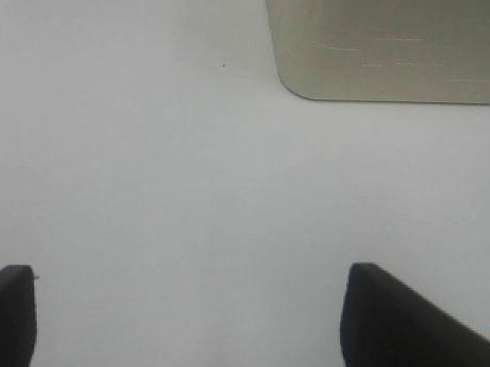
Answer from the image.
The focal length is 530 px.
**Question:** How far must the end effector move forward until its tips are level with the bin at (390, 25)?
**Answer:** ~10.8 inches

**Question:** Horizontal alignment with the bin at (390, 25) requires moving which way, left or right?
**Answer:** right

